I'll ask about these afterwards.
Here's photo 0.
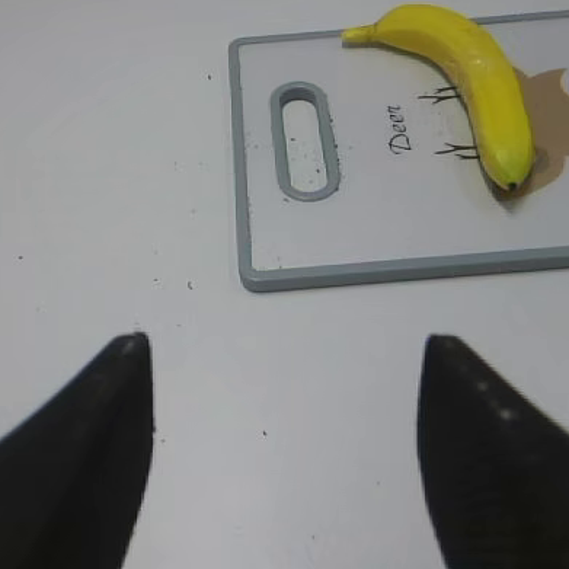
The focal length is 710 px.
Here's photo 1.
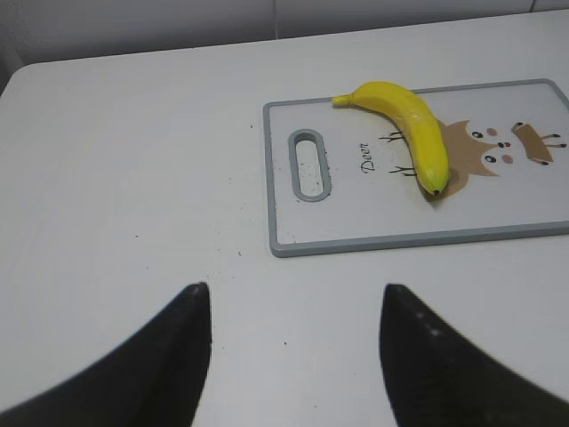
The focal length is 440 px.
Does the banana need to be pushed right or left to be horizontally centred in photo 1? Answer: left
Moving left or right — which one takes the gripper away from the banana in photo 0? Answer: left
